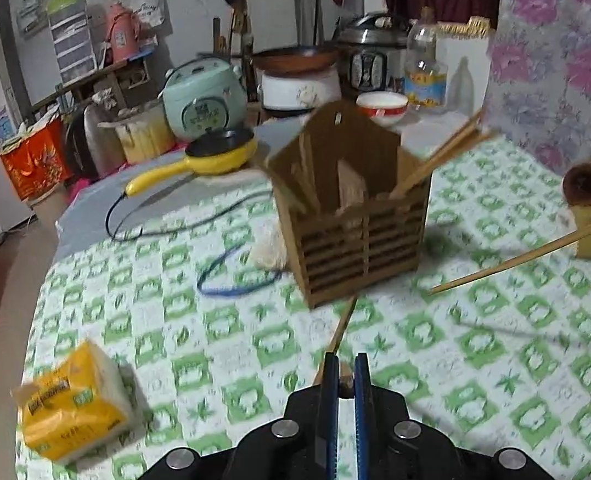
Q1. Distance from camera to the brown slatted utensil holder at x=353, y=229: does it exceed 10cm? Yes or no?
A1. Yes.

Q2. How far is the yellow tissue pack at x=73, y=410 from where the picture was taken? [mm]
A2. 233mm.

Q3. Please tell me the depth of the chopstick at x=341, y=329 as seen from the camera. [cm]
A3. 33.5cm.

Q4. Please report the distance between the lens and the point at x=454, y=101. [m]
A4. 0.901m.

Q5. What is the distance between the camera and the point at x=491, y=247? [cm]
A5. 39.1cm.

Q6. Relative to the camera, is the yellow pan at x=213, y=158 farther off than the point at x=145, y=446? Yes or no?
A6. Yes.

